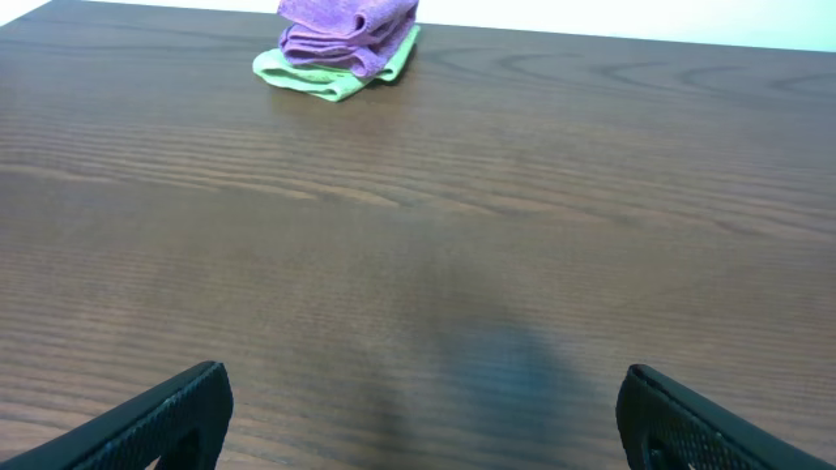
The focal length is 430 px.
Range to the soft orchid-purple microfibre cloth near x=337, y=54, in cm? About 39.9 cm
does the gripper need to shift left to line up with the soft orchid-purple microfibre cloth near x=337, y=54 Yes
To aim straight at the soft orchid-purple microfibre cloth near x=337, y=54, how far up or down in the tool frame should the gripper travel, in cm? 5.0 cm up
